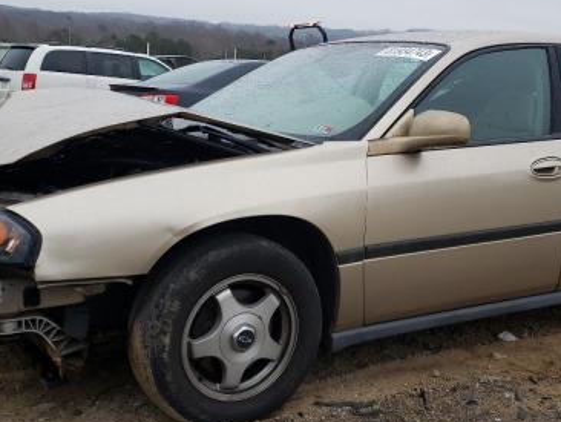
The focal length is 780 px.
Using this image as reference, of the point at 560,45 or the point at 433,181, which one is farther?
the point at 560,45

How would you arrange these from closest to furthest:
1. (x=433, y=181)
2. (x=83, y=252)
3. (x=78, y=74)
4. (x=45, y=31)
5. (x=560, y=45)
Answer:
(x=83, y=252) → (x=433, y=181) → (x=560, y=45) → (x=78, y=74) → (x=45, y=31)

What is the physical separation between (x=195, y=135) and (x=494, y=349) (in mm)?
1889

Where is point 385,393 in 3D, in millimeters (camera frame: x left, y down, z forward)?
(-455, 790, 3329)

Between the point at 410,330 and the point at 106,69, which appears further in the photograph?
the point at 106,69

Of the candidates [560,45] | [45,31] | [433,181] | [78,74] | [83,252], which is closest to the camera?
[83,252]

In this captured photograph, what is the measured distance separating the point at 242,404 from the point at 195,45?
3768cm

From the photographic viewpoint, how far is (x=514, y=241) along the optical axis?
11.4 feet

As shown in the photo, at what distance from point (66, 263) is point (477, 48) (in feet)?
6.97

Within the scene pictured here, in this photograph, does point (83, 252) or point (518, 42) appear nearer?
point (83, 252)

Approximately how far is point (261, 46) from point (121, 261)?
31739 mm

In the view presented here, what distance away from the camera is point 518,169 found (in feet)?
11.4

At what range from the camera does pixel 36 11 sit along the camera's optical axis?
64998 millimetres

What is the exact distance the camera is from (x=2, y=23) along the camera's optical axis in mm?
46315

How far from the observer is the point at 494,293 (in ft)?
11.7

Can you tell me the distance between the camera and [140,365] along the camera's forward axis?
2.78 meters

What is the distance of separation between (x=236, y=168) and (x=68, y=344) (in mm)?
875

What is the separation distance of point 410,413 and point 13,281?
1.61 metres

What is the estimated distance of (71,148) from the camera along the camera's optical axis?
10.8ft

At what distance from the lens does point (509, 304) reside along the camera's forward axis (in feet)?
11.9

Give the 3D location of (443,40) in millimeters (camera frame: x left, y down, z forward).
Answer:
(-786, -819, 3709)

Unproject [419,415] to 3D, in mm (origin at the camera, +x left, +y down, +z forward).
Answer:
(-566, 832, 3128)

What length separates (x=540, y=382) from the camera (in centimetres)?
350
